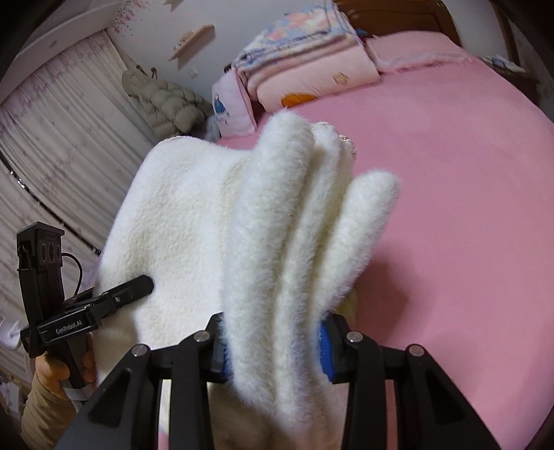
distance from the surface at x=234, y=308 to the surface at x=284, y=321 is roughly 2 cm
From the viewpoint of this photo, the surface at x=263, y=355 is 7 cm away.
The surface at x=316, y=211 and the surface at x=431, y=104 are 75 cm apart.
